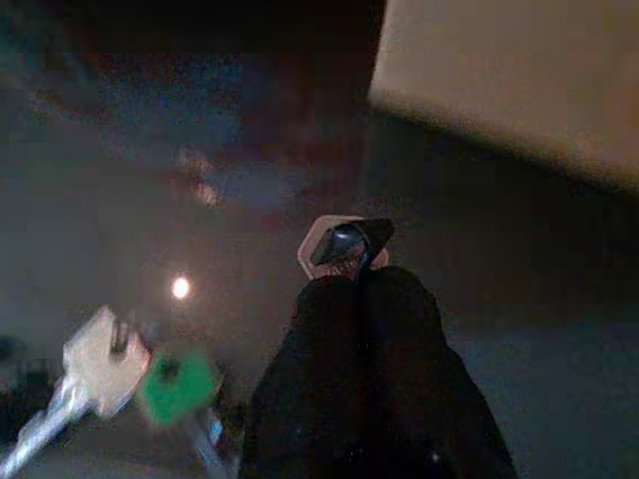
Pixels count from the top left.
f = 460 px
Prompt: Report the depth value at the spot at x=182, y=340.
A) 0.14 m
B) 0.25 m
Response: A)

Prompt: Can you see whether the spot at x=156, y=413 or the spot at x=266, y=385 is farther from the camera?
A) the spot at x=156, y=413
B) the spot at x=266, y=385
Response: A)

Prompt: Compute the norm of the vector from the spot at x=182, y=340 to the spot at x=156, y=413. Give it in metres. A rough figure will do.
Response: 0.02 m

Prompt: Which has the larger distance to the camera, the spot at x=341, y=313 or the spot at x=317, y=237?
A) the spot at x=341, y=313
B) the spot at x=317, y=237
Response: B)

